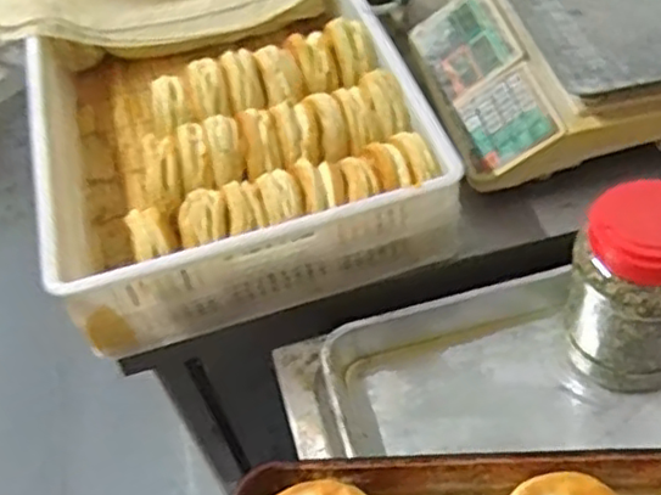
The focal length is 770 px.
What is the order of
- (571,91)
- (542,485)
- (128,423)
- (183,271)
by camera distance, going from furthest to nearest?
(128,423) → (571,91) → (183,271) → (542,485)

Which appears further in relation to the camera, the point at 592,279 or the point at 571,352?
the point at 571,352

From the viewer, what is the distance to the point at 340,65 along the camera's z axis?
98.9cm

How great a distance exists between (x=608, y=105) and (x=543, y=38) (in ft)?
0.490

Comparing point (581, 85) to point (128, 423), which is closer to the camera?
point (581, 85)

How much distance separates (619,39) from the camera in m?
0.949

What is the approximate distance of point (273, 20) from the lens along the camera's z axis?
1.191 m

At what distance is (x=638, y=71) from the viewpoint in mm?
891

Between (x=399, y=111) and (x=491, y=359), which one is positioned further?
(x=399, y=111)

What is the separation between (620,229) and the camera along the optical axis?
25.76 inches

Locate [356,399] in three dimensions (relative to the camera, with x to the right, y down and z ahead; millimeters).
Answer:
(27, 156, 780)

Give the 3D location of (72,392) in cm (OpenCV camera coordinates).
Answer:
(-63.8, 36.4, 196.7)

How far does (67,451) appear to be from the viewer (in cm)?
183.7

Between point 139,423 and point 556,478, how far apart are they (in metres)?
1.410

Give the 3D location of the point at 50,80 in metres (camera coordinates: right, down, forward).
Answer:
(-0.362, -0.215, 1.077)

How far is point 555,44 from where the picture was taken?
946 mm

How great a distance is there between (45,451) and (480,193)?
137.6 centimetres

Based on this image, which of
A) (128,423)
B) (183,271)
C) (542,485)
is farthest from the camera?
(128,423)

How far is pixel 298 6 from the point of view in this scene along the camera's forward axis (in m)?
1.172

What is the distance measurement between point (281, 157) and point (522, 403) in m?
0.371

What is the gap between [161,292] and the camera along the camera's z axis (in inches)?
30.37

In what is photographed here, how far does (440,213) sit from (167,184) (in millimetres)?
300

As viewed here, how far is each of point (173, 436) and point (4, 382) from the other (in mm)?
516
